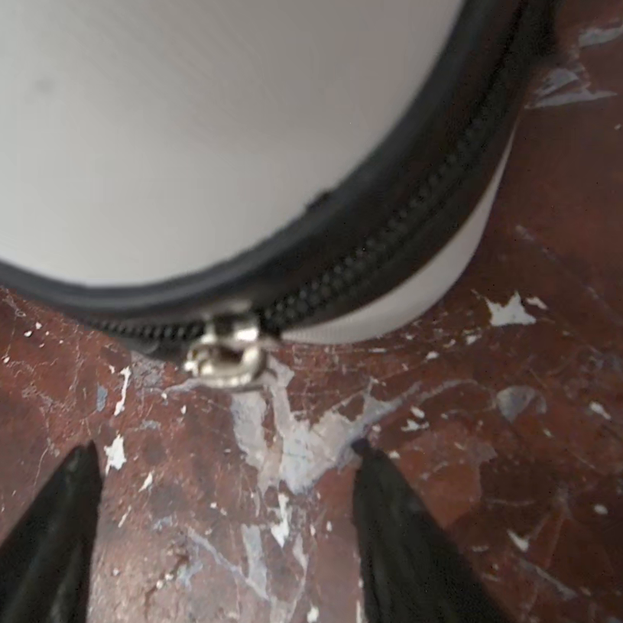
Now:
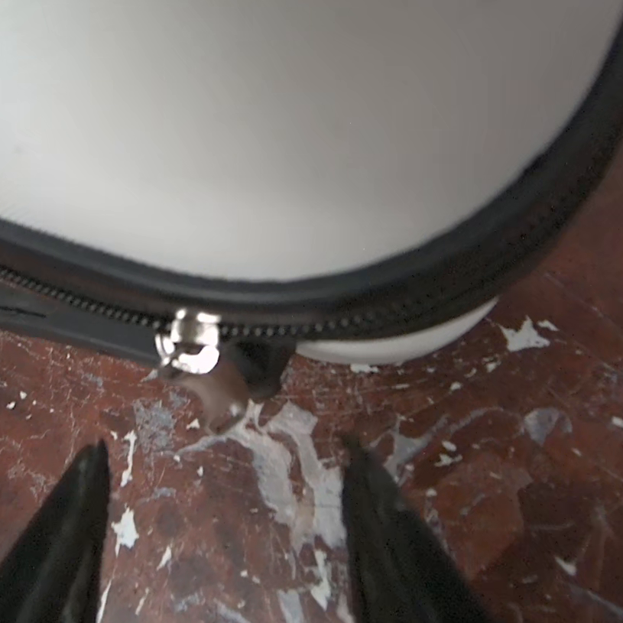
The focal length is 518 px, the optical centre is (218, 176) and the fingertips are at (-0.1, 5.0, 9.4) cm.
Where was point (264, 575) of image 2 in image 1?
[230, 509]
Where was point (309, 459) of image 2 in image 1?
[283, 410]
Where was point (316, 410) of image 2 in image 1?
[293, 364]
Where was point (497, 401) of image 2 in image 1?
[471, 374]
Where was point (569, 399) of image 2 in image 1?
[548, 380]
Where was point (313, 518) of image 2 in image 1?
[280, 464]
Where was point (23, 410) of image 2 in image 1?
[37, 339]
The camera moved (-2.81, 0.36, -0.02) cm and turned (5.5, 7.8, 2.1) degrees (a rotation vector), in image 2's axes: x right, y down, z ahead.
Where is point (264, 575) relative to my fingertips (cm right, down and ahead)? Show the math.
Match in image 1: (230, 509)
Lens distortion: small
Corrected for the turn = (230, 509) rotated by (-5.5, -7.8, -2.1) degrees = (172, 587)
Parallax in x = 172 - 264 = -92 px
Pixels from centre = 172 - 218 = -46 px
Depth = (focal length · move right - pixels from centre · move ahead) / parallax = (518 · (-2.81) - (-46) · (-0.02)) / (-92) = (-1455.58 - 0.92) / (-92) = -1456.5 / (-92) = 15.8 cm
Right of the camera ≈ 1.4 cm
Down from the camera ≈ 11.4 cm
Offset = (right, down, depth) - fingertips = (1.4, 11.4, 15.8) - (-0.1, 5.0, 9.4) = (1.5, 6.4, 6.4) cm
Between the fingers? no
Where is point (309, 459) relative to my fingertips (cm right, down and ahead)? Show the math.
Match in image 1: (283, 410)
Lens distortion: small
Corrected for the turn = (283, 410) rotated by (-5.5, -7.8, -2.1) degrees = (223, 469)
Parallax in x = 223 - 309 = -86 px
Pixels from centre = 223 - 218 = 5 px
Depth = (focal length · move right - pixels from centre · move ahead) / parallax = (518 · (-2.81) - 5 · (-0.02)) / (-86) = (-1455.58 - (-0.1)) / (-86) = -1455.48 / (-86) = 16.9 cm
Right of the camera ≈ 3.0 cm
Down from the camera ≈ 8.6 cm
Offset = (right, down, depth) - fingertips = (3.0, 8.6, 16.9) - (-0.1, 5.0, 9.4) = (3.1, 3.6, 7.5) cm
Between the fingers? no
